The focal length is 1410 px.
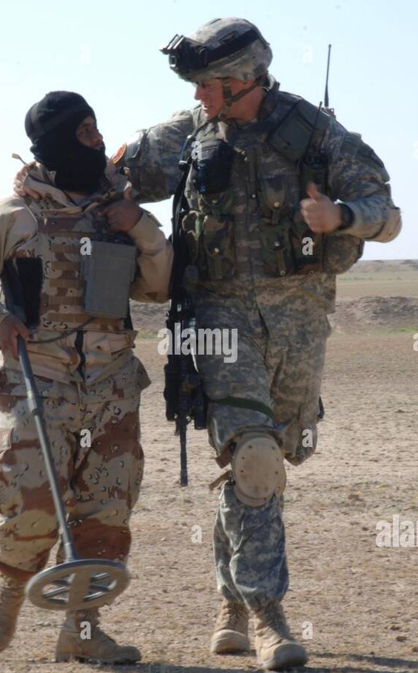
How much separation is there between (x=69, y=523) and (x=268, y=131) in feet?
5.49

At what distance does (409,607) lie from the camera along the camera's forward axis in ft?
20.1

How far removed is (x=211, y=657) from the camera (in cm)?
538

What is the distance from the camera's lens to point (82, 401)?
5.17 m

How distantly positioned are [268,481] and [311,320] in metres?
0.73

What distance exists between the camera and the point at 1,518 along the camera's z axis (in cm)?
508

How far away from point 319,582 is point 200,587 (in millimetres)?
556

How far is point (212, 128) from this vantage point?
563cm

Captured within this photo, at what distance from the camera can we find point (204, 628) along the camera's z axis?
5.85m

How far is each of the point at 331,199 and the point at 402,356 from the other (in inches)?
531

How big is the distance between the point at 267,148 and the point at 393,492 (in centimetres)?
396

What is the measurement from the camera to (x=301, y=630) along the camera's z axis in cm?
579

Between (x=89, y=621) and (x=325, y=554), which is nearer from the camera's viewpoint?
(x=89, y=621)

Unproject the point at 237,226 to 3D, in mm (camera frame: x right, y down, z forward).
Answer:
(111, -423, 5445)

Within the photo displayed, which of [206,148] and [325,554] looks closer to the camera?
[206,148]

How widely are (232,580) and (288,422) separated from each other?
0.72m

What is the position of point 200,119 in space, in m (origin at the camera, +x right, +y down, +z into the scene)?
(-0.03, -0.87, 5.71)

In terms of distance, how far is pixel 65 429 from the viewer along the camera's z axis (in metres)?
5.15

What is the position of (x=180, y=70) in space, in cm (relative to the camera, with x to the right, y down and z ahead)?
(-11, -101, 542)

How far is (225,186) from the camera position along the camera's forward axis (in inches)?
213
